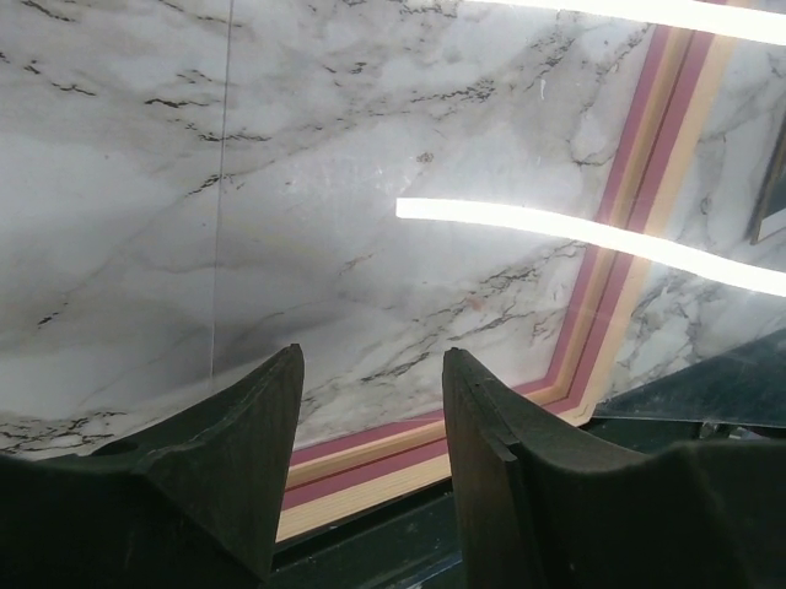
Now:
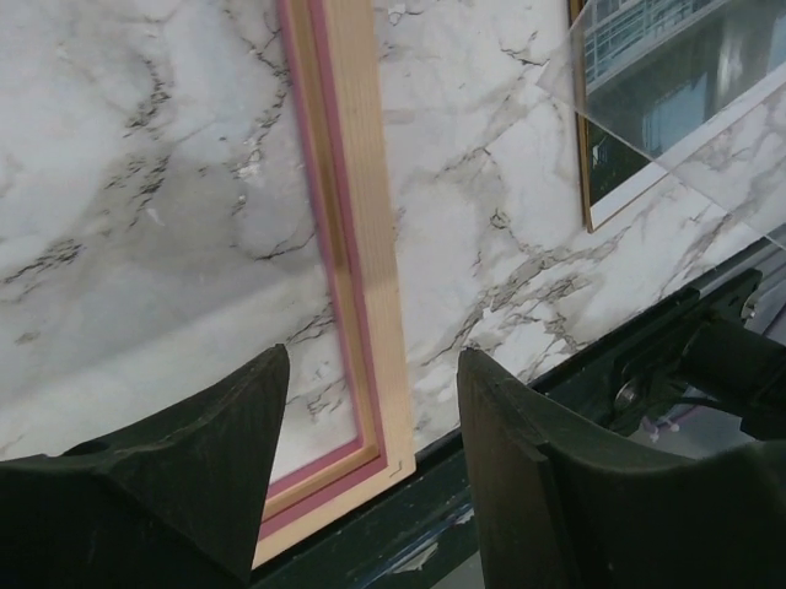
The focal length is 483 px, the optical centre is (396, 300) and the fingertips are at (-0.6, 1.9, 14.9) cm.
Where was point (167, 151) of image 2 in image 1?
[575, 35]
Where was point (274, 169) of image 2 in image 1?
[618, 85]
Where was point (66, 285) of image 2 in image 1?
[469, 121]
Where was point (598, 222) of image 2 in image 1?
[761, 237]
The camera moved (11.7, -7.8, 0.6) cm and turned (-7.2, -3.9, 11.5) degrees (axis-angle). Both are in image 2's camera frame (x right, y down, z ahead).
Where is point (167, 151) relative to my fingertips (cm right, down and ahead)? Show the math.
Same point in image 1: (575, 35)
Lens distortion: small
Without the rotation = (575, 35) rotated by (7.2, 3.9, -11.5) degrees = (561, -97)
Disparity in x = 561 - 167 = 394 px
Pixels from centre = 561 - 396 = 165 px
Depth = (focal length · move right - pixels from centre · move ahead) / disparity = (483 · 11.7 - 165 · 0.6) / 394 = (5651.1 - 99) / 394 = 5552.1 / 394 = 14.1 cm
Right of the camera = (x - centre x) · depth / focal length = (167 - 396) · 14.1 / 483 = -6.7 cm
Down from the camera = (y - centre y) · depth / focal length = (151 - 300) · 14.1 / 483 = -4.3 cm
Offset = (right, down, depth) - fingertips = (-6.7, -4.3, 14.1) - (-0.6, 1.9, 14.9) = (-6.1, -6.2, -0.8) cm
Would closing now pinch that exact spot? no
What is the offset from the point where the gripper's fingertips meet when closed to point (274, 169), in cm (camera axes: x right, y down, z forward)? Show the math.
Same point in image 1: (618, 85)
Lens distortion: small
Without the rotation = (618, 85) rotated by (7.2, 3.9, -11.5) degrees = (618, -50)
Disparity in x = 618 - 274 = 344 px
Pixels from centre = 618 - 396 = 222 px
Depth = (focal length · move right - pixels from centre · move ahead) / disparity = (483 · 11.7 - 222 · 0.6) / 344 = (5651.1 - 133.2) / 344 = 5517.9 / 344 = 16.0 cm
Right of the camera = (x - centre x) · depth / focal length = (274 - 396) · 16.0 / 483 = -4.0 cm
Down from the camera = (y - centre y) · depth / focal length = (169 - 300) · 16.0 / 483 = -4.3 cm
Offset = (right, down, depth) - fingertips = (-4.0, -4.3, 16.0) - (-0.6, 1.9, 14.9) = (-3.4, -6.2, 1.1) cm
Would closing now pinch that exact spot? no
